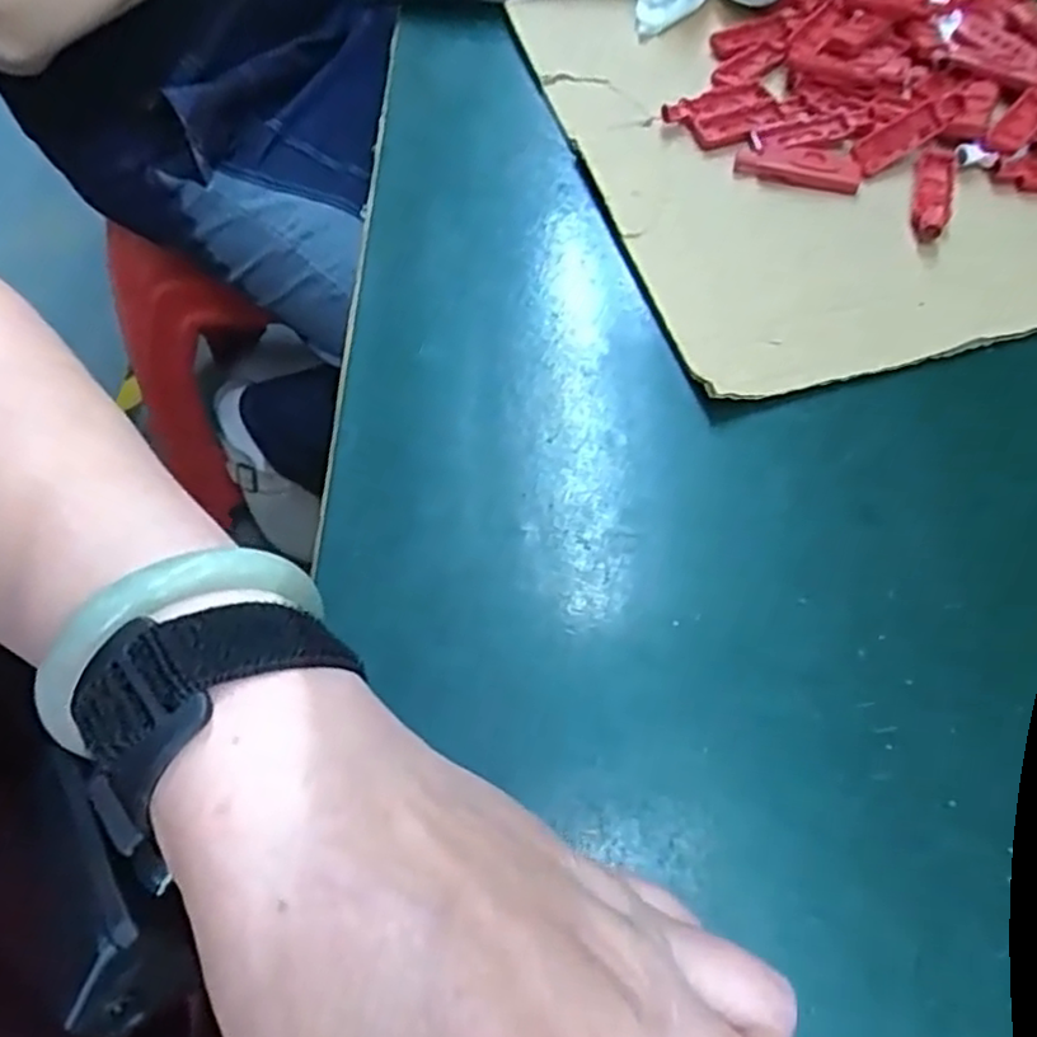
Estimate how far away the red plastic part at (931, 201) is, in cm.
36.6
